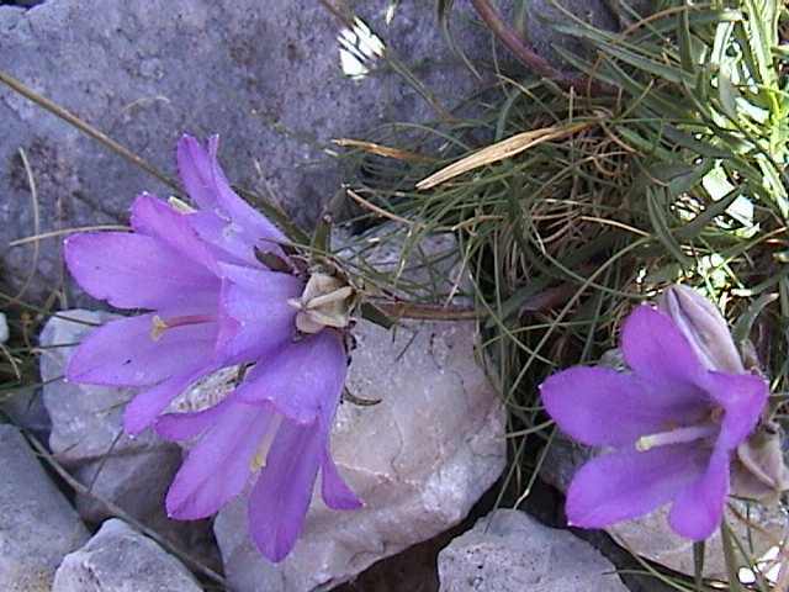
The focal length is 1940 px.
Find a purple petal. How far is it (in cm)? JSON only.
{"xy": [614, 406], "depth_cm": 31.4}
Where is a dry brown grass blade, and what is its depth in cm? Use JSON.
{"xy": [502, 152], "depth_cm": 39.9}
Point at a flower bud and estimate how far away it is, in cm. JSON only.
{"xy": [702, 328], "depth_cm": 31.6}
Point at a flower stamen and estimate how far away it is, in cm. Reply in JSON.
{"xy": [676, 437], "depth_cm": 30.8}
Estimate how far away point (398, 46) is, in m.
0.45
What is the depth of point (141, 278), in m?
0.34
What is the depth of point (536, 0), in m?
0.43
